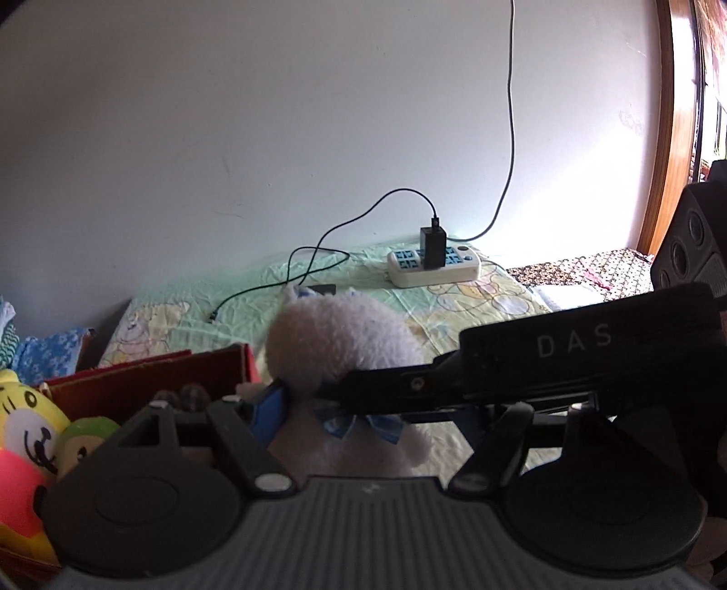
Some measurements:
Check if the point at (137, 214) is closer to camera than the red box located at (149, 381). no
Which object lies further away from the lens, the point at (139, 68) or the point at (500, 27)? point at (500, 27)
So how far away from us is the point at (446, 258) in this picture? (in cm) 61.1
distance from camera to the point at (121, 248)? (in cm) 55.8
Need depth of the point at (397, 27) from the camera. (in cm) 50.6
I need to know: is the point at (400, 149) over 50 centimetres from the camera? yes
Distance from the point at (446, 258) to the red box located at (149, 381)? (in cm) 51.5
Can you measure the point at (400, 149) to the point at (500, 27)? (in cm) 40.7
